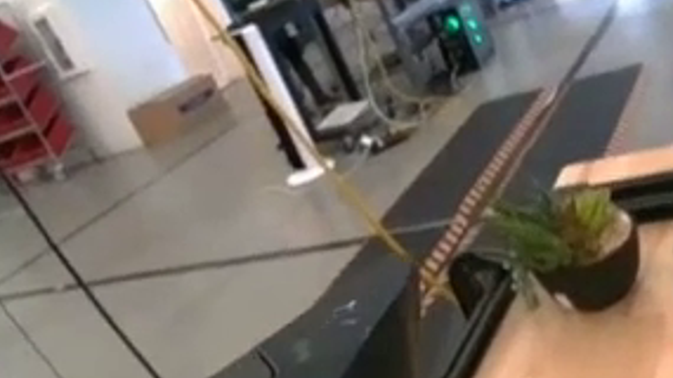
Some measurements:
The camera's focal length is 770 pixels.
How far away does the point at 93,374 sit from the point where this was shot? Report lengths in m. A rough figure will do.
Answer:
The depth is 3.25 metres.
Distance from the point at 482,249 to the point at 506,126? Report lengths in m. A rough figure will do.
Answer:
~3.13 metres
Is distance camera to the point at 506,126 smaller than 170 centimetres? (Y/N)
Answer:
N
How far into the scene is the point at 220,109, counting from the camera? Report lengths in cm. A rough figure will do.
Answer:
655 centimetres or so.
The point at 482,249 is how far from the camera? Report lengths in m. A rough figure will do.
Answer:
Its depth is about 0.75 metres.
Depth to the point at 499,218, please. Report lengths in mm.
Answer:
Somewhere near 651 millimetres.
